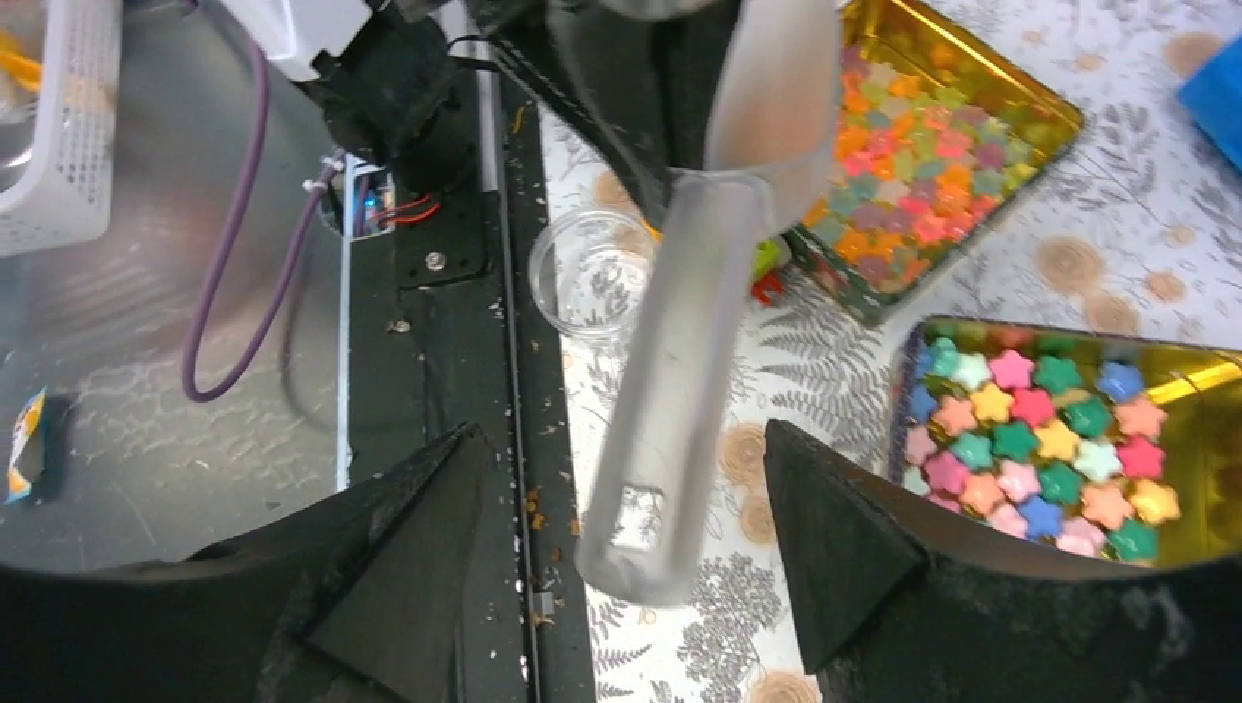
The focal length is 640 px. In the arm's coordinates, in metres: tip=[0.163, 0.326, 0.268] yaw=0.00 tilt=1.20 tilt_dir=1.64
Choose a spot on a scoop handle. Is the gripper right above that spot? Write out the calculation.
Scoop handle: pixel (658, 462)
Spot straight below the gripper: (623, 436)
Gap right in the picture ≈ 0.009 m
Gap up in the picture ≈ -0.007 m
Picture right, in the arm's axes = (cos(yaw), sin(yaw)) = (cos(0.00), sin(0.00)) = (1.000, 0.000)
Picture up, in the arm's axes = (-sin(yaw), cos(yaw)) = (0.000, 1.000)
Move = gap right · picture right + gap up · picture up = 0.009 · (1.000, 0.000) + (-0.007) · (0.000, 1.000) = (0.009, -0.007) m
Goal = tip + move = (0.163, 0.326) + (0.009, -0.007) = (0.172, 0.319) m
Length of the move = √(0.009² + (-0.007)²) = 0.011 m
Lined up (within 0.02 m)? 0.011 < 0.02, so yes
